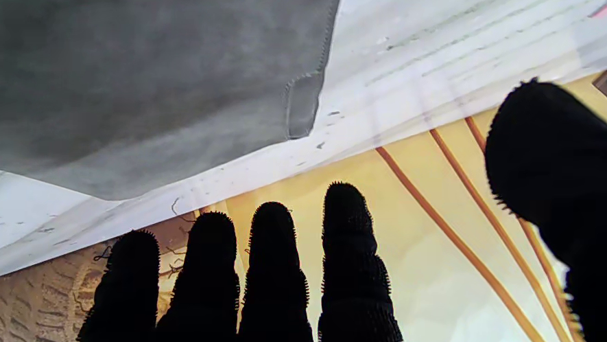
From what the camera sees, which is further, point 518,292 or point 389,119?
point 518,292

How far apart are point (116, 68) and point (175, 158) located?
11.5 cm

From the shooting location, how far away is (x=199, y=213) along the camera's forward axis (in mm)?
474

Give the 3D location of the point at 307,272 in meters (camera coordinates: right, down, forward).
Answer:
(0.003, 0.123, 0.460)

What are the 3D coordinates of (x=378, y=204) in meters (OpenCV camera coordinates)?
(0.096, 0.043, 0.509)

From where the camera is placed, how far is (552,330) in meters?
0.471

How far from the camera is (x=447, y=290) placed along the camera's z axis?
1.547 feet

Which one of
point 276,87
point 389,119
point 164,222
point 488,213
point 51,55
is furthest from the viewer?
point 488,213

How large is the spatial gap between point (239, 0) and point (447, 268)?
1.470 feet

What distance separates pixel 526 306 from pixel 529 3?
1.205 feet

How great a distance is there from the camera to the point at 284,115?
0.233m

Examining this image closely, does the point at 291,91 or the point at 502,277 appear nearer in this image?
the point at 291,91

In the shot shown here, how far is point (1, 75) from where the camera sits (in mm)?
104

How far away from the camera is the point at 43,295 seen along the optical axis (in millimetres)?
413

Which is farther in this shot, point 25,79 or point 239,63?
point 239,63

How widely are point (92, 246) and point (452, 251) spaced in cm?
44.9

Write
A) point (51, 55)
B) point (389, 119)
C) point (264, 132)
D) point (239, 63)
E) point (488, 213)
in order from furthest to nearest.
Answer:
point (488, 213), point (389, 119), point (264, 132), point (239, 63), point (51, 55)

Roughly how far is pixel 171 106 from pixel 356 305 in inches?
4.68

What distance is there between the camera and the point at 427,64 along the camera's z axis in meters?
0.289

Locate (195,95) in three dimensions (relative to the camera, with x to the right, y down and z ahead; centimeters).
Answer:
(-5.0, -3.5, 17.0)

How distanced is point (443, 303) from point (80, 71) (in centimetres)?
46.0

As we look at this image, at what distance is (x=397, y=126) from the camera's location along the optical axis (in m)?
0.448

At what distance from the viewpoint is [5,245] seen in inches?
12.24
